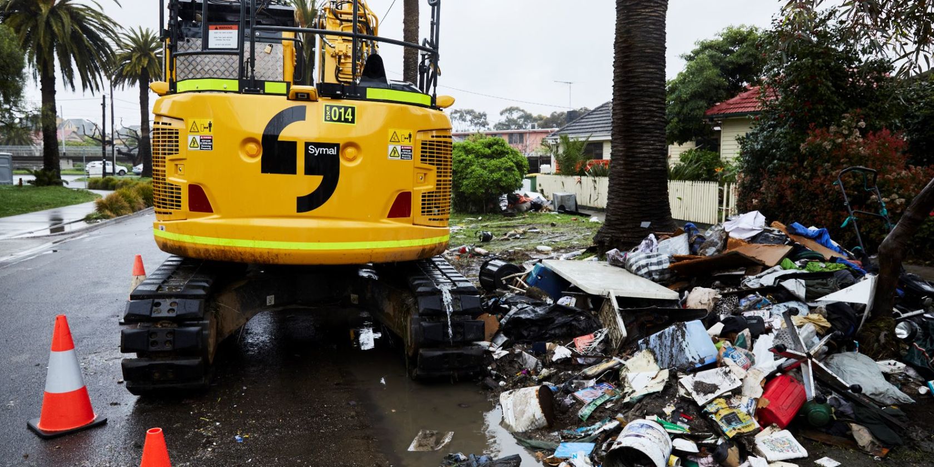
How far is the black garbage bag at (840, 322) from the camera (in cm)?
548.4
